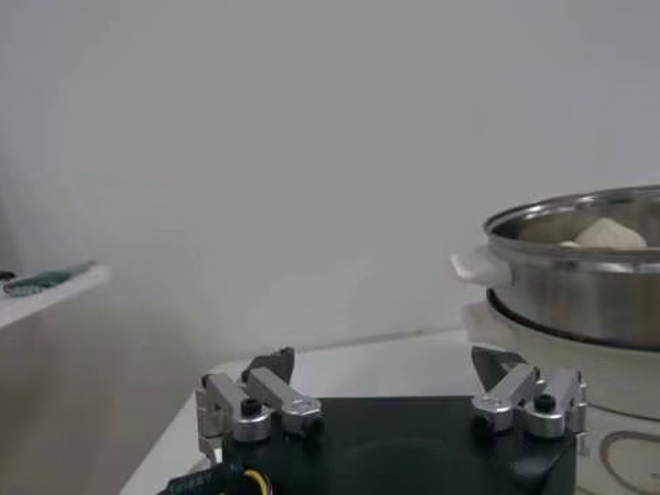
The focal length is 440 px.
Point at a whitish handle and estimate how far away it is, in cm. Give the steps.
Position in the image: (481, 268)
Edge pixels: (454, 270), (507, 263)
Apparent size = √((507 − 454)² + (270 − 263)²) = 53 px
Physical size ≈ 4.8 cm
Depth = focal length × physical size ÷ apparent size = 440 × 4.8 ÷ 53 = 39.8 cm
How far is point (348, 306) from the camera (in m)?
0.75
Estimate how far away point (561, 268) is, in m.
0.33
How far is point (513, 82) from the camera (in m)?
0.67
